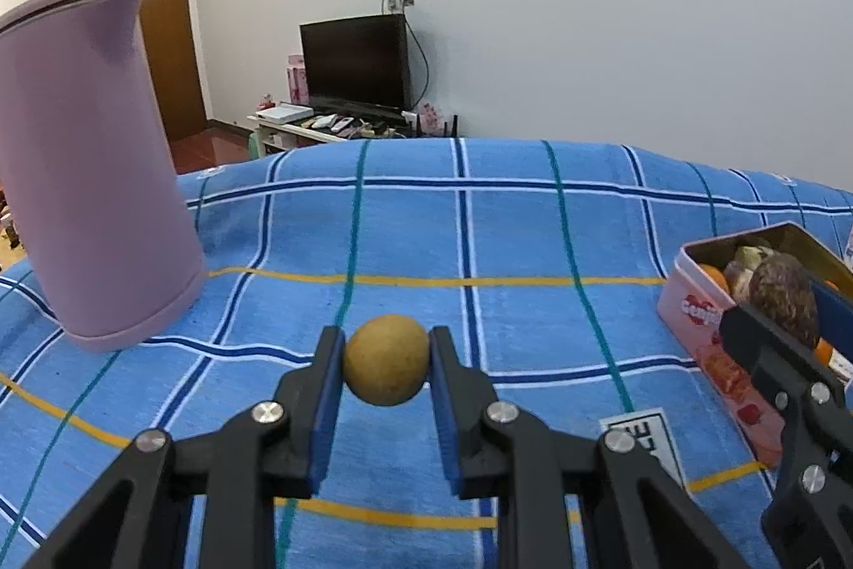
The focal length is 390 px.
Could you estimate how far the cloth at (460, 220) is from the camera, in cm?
I'd say 28.3 cm.
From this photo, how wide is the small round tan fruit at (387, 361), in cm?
Looks like 2.4 cm.
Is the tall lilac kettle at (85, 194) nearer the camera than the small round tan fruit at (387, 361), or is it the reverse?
The small round tan fruit is nearer the lens.
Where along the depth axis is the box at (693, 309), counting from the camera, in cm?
18.0 cm from the camera.
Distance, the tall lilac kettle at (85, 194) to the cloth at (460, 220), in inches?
10.0 in
